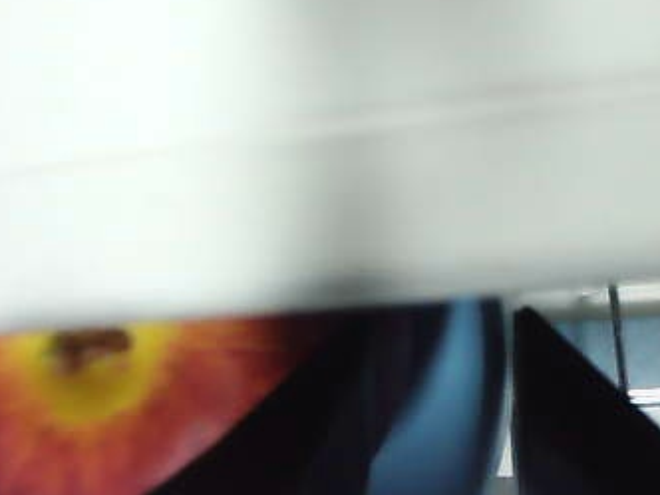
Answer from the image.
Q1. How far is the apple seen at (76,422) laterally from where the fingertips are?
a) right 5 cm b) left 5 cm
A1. b

